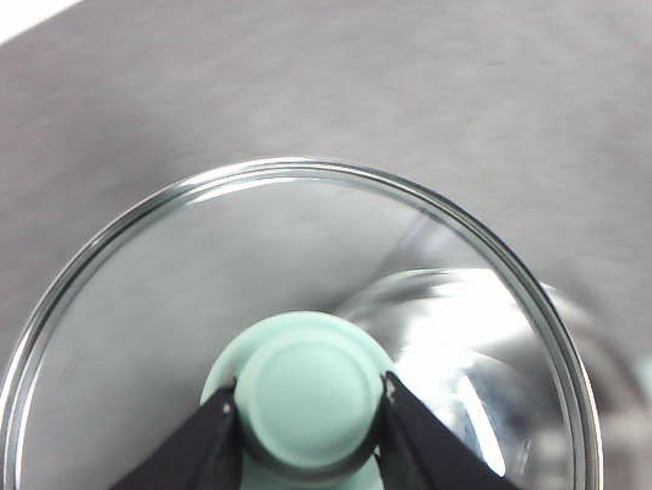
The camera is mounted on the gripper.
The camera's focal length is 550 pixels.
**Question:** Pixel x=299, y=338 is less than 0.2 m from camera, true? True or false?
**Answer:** true

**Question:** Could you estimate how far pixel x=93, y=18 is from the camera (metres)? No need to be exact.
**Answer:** 0.49

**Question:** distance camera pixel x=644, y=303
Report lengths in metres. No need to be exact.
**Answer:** 0.41

